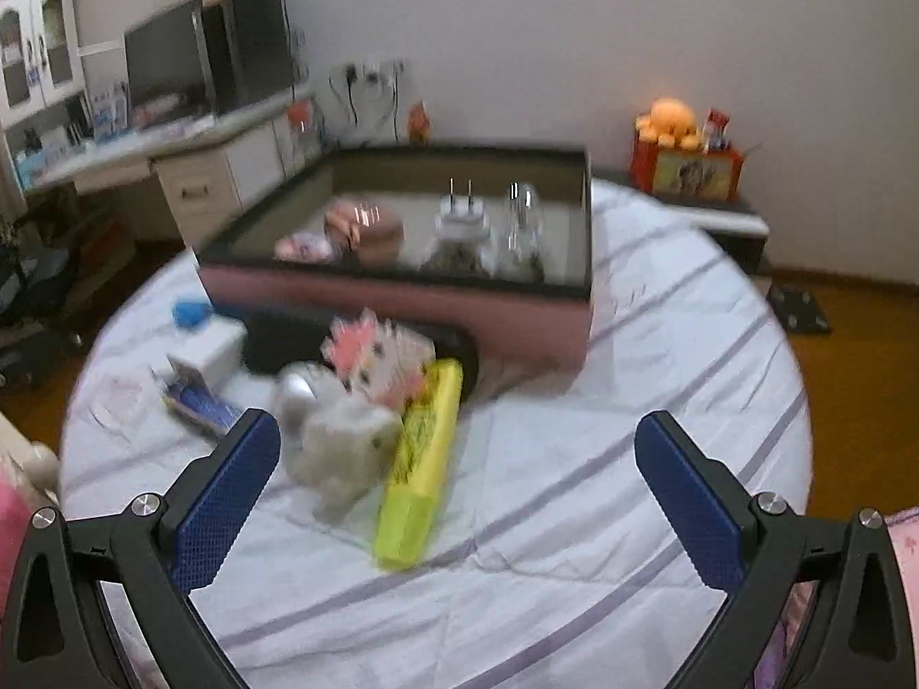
the highlighter grasp width ... 2.3 centimetres
